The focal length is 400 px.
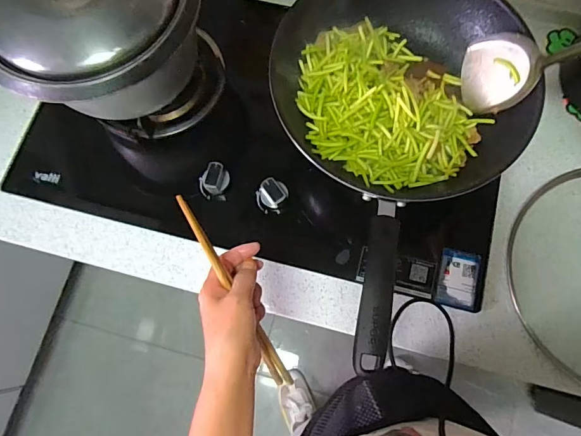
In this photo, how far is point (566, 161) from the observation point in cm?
60.0

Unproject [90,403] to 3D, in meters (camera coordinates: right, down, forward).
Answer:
(-0.655, 0.610, 1.364)

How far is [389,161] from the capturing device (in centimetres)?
50.7

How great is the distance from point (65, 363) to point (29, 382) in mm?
103

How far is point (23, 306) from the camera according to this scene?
1.245 m

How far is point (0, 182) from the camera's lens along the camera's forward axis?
0.660 metres

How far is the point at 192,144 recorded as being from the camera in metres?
0.818

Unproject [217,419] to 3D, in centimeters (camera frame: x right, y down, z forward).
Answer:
(-6.1, 16.9, 34.1)

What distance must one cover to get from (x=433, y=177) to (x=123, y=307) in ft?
4.160

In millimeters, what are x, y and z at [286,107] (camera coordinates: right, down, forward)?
(-4, -138, 501)

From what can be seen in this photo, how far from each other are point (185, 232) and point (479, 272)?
0.576 meters

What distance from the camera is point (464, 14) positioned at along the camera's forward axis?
53.8cm

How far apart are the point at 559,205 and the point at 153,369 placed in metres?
1.361

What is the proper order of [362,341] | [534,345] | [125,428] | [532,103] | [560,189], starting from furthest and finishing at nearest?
[125,428], [560,189], [534,345], [532,103], [362,341]

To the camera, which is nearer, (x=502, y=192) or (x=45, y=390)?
(x=502, y=192)

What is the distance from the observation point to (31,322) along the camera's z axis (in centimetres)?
128.0

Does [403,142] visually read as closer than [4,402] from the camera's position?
Yes

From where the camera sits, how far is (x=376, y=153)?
1.686 feet

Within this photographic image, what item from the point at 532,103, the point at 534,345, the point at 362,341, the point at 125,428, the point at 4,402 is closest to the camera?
the point at 362,341

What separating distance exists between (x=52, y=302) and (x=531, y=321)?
1.363 m

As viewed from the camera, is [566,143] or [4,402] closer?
[566,143]

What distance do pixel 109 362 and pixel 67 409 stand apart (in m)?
0.173

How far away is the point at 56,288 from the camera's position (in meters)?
1.343
